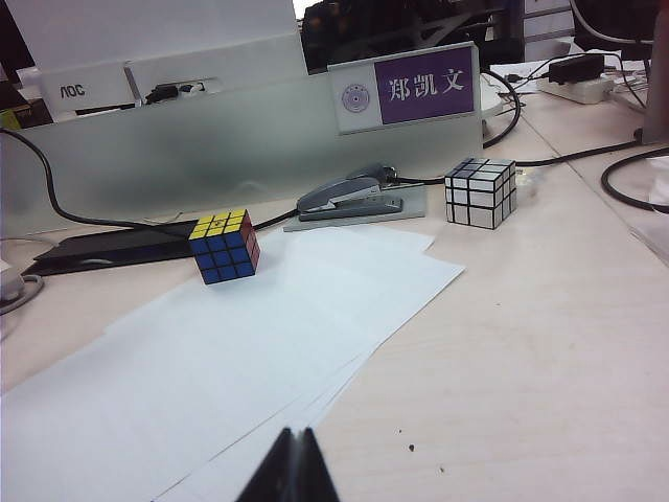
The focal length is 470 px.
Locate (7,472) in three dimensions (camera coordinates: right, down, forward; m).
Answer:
(-0.242, 0.162, 0.343)

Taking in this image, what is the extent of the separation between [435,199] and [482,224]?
3.91 inches

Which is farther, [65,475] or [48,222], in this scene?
[48,222]

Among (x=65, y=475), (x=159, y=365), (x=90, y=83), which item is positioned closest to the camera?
(x=65, y=475)

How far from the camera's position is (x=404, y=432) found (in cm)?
31.0

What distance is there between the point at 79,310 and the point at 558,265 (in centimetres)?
50.0

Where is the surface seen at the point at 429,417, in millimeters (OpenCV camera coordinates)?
(59, 112, 316)

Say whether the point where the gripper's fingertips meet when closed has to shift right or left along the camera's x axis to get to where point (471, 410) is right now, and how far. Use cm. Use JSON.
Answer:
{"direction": "right", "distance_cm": 9.6}

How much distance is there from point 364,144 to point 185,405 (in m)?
0.41

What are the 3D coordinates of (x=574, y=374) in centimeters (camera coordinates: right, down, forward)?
(15.9, 8.5, 32.5)

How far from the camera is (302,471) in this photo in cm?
8.0

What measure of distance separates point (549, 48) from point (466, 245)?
10.584 ft

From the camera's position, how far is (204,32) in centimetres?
73.6

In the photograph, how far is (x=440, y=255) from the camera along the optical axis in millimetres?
485

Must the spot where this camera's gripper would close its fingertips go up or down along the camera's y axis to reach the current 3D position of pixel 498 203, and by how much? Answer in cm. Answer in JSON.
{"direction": "up", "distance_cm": 8.6}

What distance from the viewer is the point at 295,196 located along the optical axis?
2.313ft

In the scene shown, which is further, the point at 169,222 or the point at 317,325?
the point at 169,222

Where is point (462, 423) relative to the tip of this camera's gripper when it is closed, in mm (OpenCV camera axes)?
(88, 75, 212)

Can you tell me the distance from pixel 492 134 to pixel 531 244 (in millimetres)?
349

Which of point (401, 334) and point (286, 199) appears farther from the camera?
point (286, 199)

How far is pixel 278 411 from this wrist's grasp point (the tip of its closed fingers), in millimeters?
265

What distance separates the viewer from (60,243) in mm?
695

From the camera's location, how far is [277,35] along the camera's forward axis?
713 millimetres

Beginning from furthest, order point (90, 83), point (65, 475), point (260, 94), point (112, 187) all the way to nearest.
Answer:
point (90, 83) > point (112, 187) > point (260, 94) > point (65, 475)

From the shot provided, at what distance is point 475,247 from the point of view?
1.596 ft

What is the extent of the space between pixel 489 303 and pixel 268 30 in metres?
0.54

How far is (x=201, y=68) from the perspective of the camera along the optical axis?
0.76m
